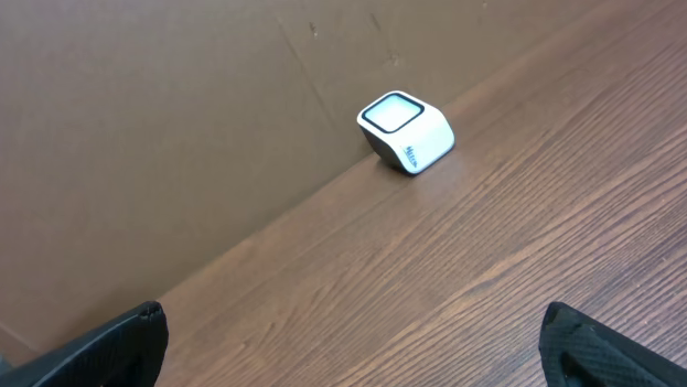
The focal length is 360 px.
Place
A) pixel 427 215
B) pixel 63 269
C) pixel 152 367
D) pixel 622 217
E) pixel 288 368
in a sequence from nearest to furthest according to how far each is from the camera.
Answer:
pixel 152 367 < pixel 622 217 < pixel 288 368 < pixel 427 215 < pixel 63 269

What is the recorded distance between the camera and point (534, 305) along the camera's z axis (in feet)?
0.856

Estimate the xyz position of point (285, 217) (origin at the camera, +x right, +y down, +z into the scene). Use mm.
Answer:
(-101, 42, 621)

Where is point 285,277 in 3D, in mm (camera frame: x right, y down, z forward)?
(-76, 109, 466)

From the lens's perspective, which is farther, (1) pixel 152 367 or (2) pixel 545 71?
(2) pixel 545 71

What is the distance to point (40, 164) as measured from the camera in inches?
21.15

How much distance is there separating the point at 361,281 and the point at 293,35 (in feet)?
1.319

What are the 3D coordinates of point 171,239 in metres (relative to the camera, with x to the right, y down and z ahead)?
(-0.299, 0.080, 0.623)

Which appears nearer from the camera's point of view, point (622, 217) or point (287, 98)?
point (622, 217)

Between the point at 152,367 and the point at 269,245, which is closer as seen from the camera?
the point at 152,367

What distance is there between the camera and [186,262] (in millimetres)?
643

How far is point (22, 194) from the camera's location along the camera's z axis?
54.4 cm

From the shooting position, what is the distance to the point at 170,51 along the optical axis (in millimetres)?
531

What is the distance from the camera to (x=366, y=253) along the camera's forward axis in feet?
1.373

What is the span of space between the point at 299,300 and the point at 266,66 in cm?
36.9

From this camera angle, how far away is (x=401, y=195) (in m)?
0.483

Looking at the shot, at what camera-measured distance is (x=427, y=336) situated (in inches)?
11.26

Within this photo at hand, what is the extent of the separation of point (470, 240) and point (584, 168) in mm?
135

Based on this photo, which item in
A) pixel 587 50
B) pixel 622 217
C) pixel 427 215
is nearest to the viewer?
pixel 622 217

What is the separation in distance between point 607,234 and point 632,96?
224 mm

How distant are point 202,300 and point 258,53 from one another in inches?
15.23

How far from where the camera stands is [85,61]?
50.9 centimetres

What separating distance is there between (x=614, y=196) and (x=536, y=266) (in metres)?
0.096
